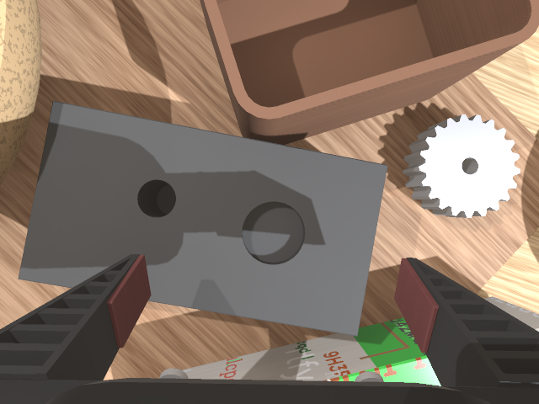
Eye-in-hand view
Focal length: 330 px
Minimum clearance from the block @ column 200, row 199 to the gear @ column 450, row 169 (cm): 3.0
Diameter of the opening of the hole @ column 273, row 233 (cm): 2.7
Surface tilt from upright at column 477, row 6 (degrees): 0
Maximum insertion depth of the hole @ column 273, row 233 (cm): 0.6
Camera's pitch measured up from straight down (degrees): 3
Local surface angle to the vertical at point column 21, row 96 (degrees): 10
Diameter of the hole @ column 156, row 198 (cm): 1.6
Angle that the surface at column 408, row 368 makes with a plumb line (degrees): 90
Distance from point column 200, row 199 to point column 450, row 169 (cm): 13.3
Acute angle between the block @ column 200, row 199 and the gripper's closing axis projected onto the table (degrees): 10
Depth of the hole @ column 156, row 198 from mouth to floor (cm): 2.7
